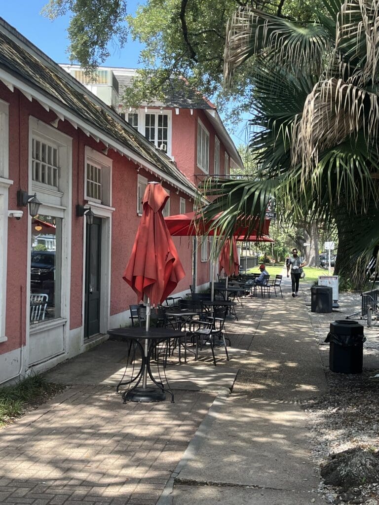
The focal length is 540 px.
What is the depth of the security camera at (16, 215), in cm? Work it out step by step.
Opposite edges: (7, 214), (23, 215)
Physical size ≈ 19.3 cm
Apparent size = sqrt((23 - 7)^2 + (215 - 214)^2) = 16 px
Distance = focal length * physical size / apparent size = 540 * 19.3 / 16 = 651.4 cm
